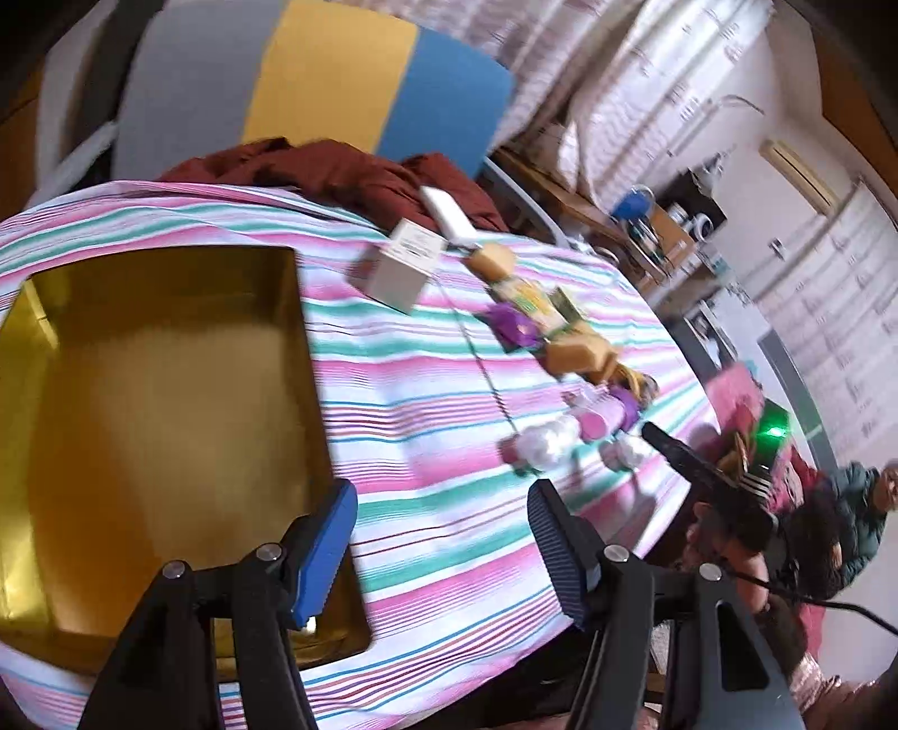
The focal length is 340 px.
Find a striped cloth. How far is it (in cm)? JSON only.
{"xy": [459, 599], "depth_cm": 20.0}
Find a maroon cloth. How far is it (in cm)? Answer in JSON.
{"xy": [331, 173], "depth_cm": 36.1}
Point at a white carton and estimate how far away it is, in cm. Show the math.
Location: (407, 262)
Endpoints: (378, 253), (429, 278)
Size in the image = sqrt((429 - 378)^2 + (278 - 253)^2) = 57 px
Real size: about 5.0 cm
Distance = focal length * real size / size in the image = 340 * 5.0 / 57 = 29.8 cm
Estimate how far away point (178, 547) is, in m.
0.142
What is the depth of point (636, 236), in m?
1.556
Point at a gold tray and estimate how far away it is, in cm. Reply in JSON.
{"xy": [163, 429], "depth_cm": 17.1}
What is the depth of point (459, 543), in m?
0.224
